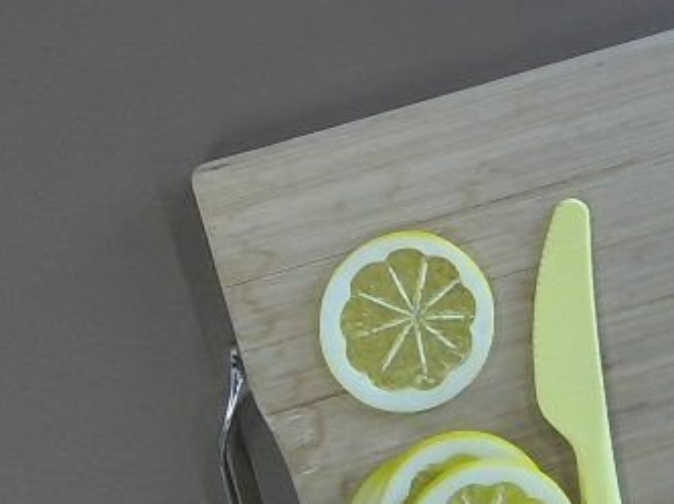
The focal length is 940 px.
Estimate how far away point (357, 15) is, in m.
0.327
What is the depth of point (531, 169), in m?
0.315
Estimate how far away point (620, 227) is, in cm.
31.7
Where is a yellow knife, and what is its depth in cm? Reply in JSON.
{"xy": [567, 377], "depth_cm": 31.1}
